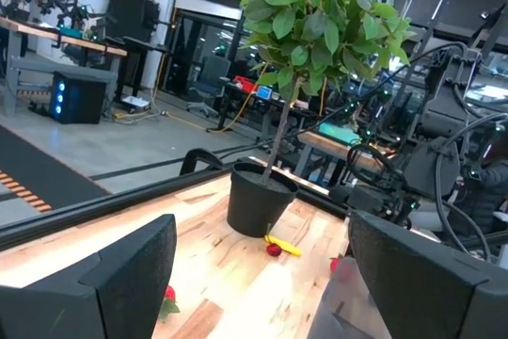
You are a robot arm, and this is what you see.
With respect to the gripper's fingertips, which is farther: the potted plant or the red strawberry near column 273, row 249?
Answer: red strawberry
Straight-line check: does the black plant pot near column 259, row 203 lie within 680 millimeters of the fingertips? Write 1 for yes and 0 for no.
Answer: 1
